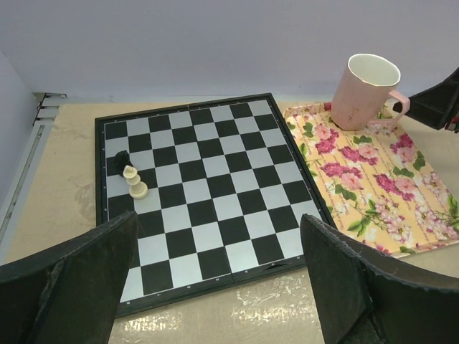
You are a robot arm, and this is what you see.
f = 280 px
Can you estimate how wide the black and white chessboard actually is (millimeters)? about 311 mm
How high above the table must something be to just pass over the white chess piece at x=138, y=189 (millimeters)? about 80 mm
